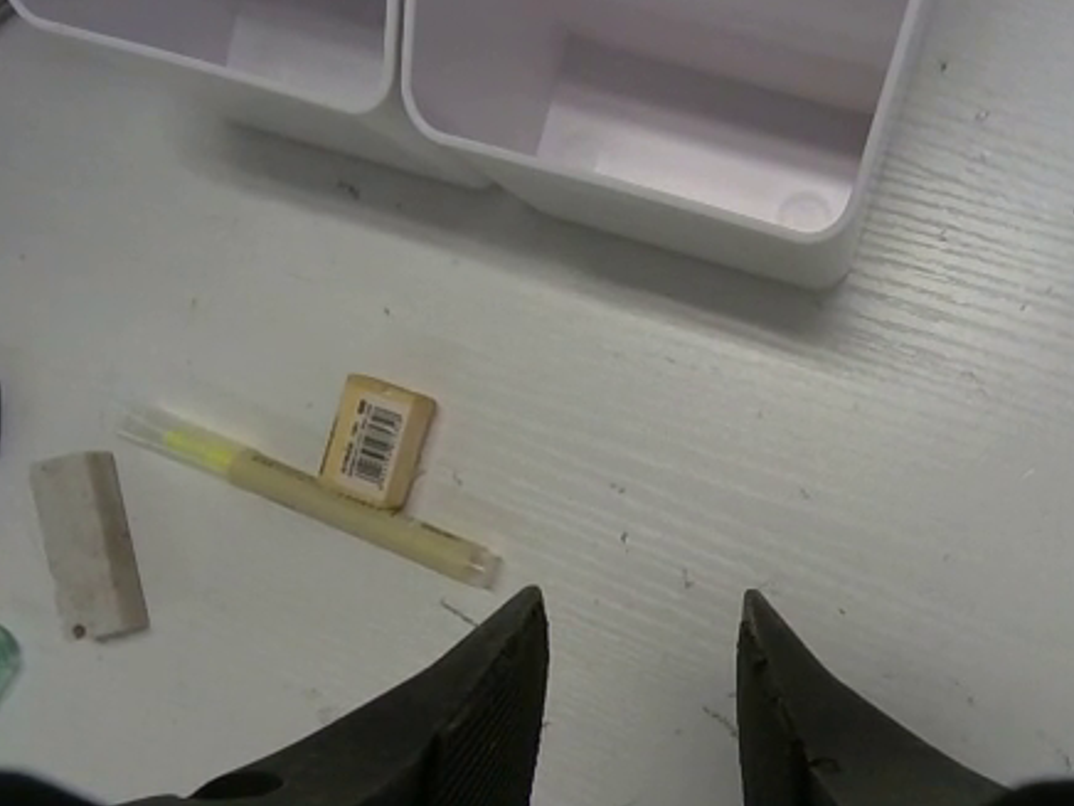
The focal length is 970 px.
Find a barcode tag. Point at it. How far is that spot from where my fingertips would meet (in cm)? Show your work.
Where the fingertips would meet: pixel (639, 612), depth ≈ 14.9 cm
Barcode tag: pixel (375, 430), depth ≈ 26.2 cm
Forward = object depth - fingertip depth = 26.2 - 14.9 = 11.3 cm
Right of the fingertips ≈ -7.7 cm
Down from the fingertips ≈ -3.7 cm
Total distance = √(forward² + right² + down²) = √(11.3² + (-7.7)² + (-3.7)²) = 14.2 cm
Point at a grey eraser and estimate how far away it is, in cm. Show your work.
Position in the image: (80, 508)
Edge pixels: (69, 457), (108, 636)
Size in pixels = √((108 - 69)² + (636 - 457)²) = 183 px
Actual size ≈ 5.4 cm
Depth = focal length × actual size / size in pixels = 970 × 5.4 / 183 = 28.6 cm
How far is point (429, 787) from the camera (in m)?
0.078
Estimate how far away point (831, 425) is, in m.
0.254
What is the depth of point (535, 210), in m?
0.263
